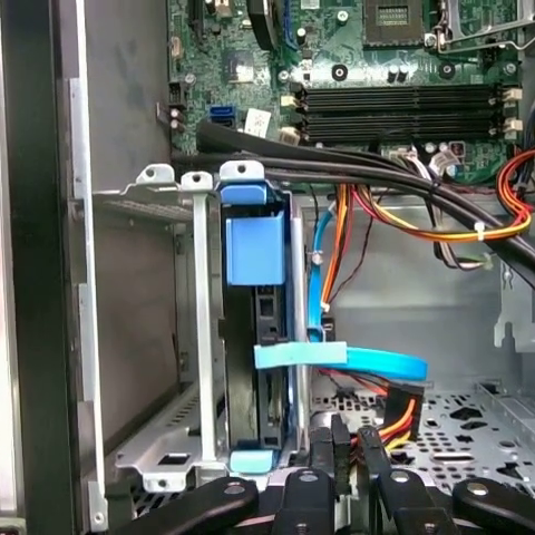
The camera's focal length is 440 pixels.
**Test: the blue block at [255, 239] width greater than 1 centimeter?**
Yes.

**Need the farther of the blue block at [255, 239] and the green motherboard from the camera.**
Probably the green motherboard.

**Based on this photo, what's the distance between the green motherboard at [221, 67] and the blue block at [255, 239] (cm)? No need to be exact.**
My estimate is 19 centimeters.

